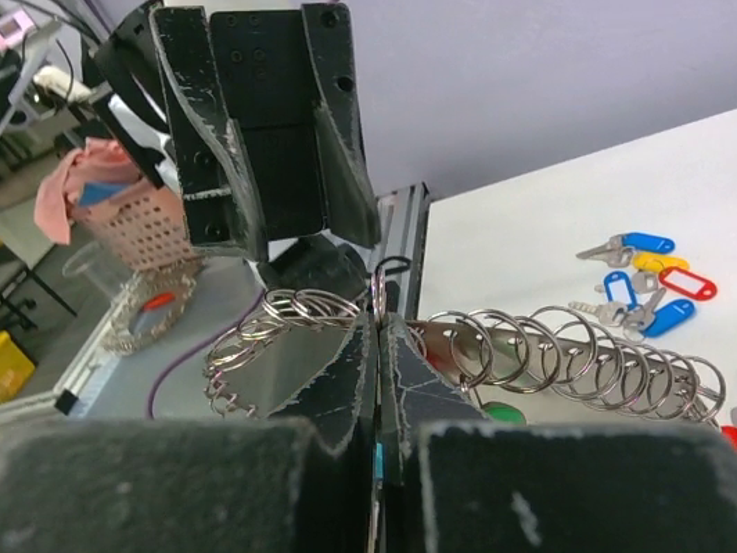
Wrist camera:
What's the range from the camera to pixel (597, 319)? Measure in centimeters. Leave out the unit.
46.9
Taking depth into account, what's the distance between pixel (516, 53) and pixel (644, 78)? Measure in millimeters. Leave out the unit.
159
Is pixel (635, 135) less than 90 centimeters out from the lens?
yes
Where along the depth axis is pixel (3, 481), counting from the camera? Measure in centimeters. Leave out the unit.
3.4
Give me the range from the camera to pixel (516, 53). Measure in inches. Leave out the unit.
25.2
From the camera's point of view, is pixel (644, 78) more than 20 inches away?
yes
